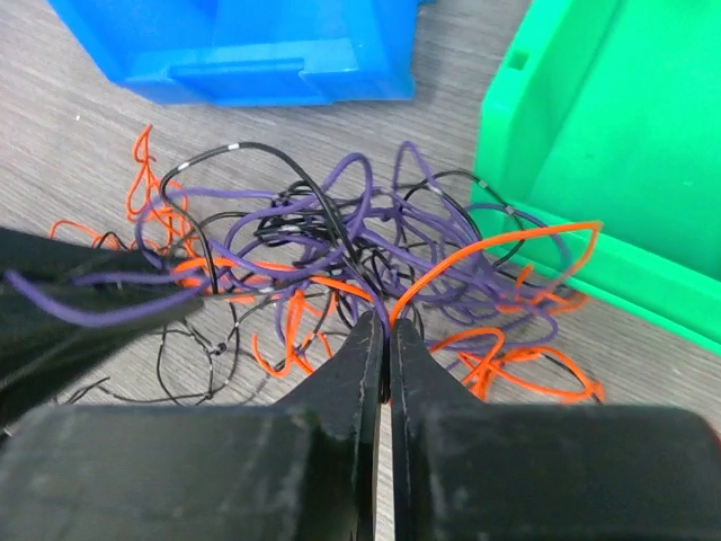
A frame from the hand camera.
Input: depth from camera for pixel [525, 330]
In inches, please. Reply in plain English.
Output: The distance from the camera to pixel [525, 330] is 8in.
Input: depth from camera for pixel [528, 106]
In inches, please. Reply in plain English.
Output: The distance from the camera to pixel [528, 106] is 6in.
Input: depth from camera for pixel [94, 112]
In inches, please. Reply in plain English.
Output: The distance from the camera to pixel [94, 112] is 13in.
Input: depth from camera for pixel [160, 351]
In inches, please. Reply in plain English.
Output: The distance from the camera to pixel [160, 351] is 12in.
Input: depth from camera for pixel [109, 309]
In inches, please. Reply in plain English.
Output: The distance from the camera to pixel [109, 309] is 6in.
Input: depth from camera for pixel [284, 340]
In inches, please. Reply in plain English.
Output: The distance from the camera to pixel [284, 340] is 10in.
